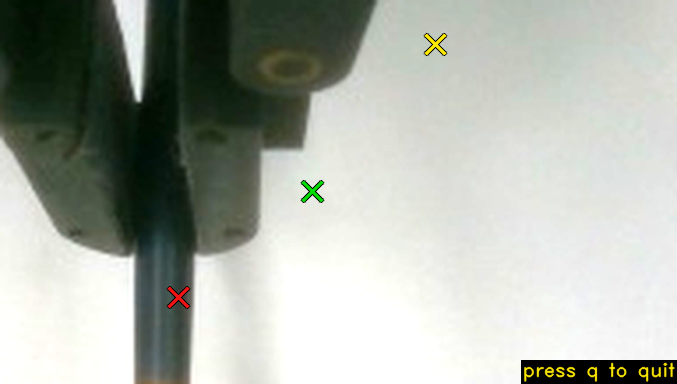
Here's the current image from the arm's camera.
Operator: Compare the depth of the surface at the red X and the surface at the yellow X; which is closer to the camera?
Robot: the surface at the red X
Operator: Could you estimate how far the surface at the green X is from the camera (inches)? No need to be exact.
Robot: roughly 6in
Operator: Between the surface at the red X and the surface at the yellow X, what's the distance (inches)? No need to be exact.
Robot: roughly 3in
